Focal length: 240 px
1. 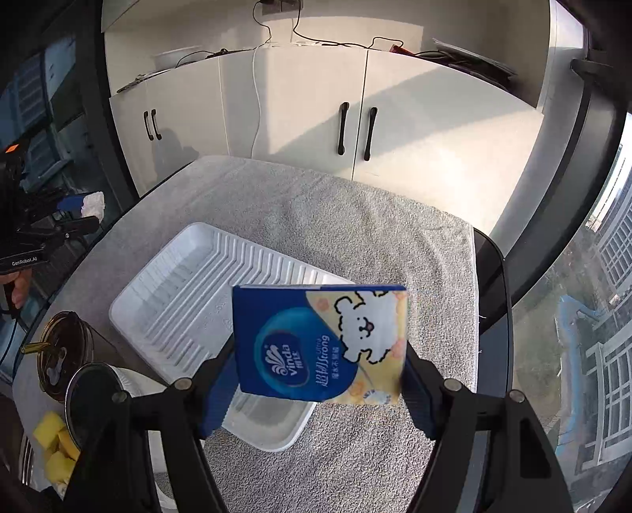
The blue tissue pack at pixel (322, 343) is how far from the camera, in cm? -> Roughly 9.1 centimetres.
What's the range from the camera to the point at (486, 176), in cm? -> Looks like 39.8 centimetres.
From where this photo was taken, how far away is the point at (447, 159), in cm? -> The camera is 41.8 centimetres from the point at (447, 159).
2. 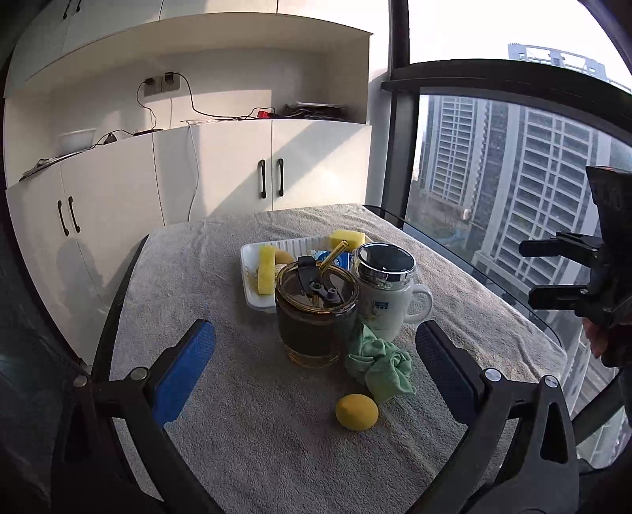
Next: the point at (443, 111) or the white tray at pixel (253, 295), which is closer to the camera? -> The white tray at pixel (253, 295).
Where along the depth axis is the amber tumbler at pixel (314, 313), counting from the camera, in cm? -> 21.7 centimetres or so.
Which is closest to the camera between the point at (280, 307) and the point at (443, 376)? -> The point at (443, 376) is the nearer one.
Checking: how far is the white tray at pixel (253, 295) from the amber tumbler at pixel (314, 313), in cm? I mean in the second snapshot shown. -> Somewhere around 15.6 centimetres.
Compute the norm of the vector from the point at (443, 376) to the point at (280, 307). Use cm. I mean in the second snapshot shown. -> 18.0 centimetres or so.
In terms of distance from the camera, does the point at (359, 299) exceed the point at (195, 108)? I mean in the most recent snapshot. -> Nope
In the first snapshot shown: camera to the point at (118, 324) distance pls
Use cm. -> Somewhere near 21.9 centimetres.
